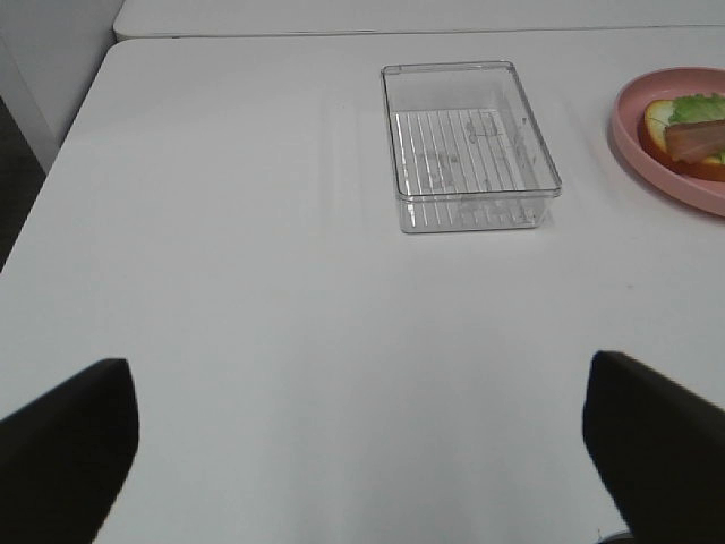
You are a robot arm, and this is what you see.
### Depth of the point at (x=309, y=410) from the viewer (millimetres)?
375 mm, roughly.

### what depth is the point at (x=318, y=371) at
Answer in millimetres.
I'd say 394 mm.

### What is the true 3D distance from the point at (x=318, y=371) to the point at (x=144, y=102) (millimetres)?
I get 382 mm.

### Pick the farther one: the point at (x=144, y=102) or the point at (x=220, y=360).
The point at (x=144, y=102) sits farther back.

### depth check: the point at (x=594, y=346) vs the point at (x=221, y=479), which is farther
The point at (x=594, y=346) is further away.

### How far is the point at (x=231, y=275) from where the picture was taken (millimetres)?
Roughly 451 mm from the viewpoint.

